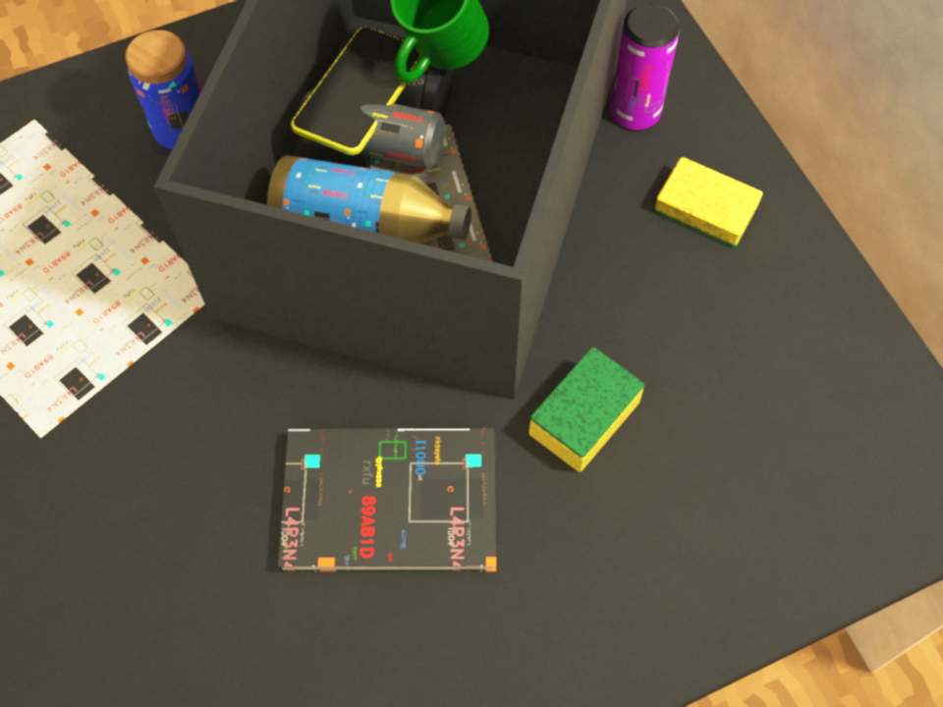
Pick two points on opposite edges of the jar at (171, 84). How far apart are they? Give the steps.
Actual size: about 5.9 cm
Edge pixels: (138, 98), (195, 75)
Size in pixels = sqrt((195 - 138)^2 + (98 - 75)^2) = 61 px
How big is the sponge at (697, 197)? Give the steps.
Actual size: about 8.8 cm
Edge pixels: (666, 183), (749, 221)
Size in pixels = sqrt((749 - 666)^2 + (221 - 183)^2) = 91 px
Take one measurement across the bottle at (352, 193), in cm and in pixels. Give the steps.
Actual size: about 18.6 cm
Edge pixels: (272, 173), (470, 223)
Size in pixels = sqrt((470 - 272)^2 + (223 - 173)^2) = 204 px
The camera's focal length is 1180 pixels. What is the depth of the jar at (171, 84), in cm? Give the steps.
Distance = focal length * actual size / size in pixels = 1180 * 5.9 / 61 = 114.1 cm
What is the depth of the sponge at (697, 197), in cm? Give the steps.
Distance = focal length * actual size / size in pixels = 1180 * 8.8 / 91 = 114.1 cm
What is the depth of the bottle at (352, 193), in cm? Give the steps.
Distance = focal length * actual size / size in pixels = 1180 * 18.6 / 204 = 107.6 cm
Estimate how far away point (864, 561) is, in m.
1.014
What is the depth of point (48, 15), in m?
2.305
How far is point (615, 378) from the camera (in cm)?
104.9
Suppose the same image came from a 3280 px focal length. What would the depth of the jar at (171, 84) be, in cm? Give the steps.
Distance = focal length * actual size / size in pixels = 3280 * 5.9 / 61 = 317.2 cm
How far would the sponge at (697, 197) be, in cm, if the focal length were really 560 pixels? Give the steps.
Distance = focal length * actual size / size in pixels = 560 * 8.8 / 91 = 54.2 cm
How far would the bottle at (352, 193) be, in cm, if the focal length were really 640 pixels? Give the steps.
Distance = focal length * actual size / size in pixels = 640 * 18.6 / 204 = 58.4 cm
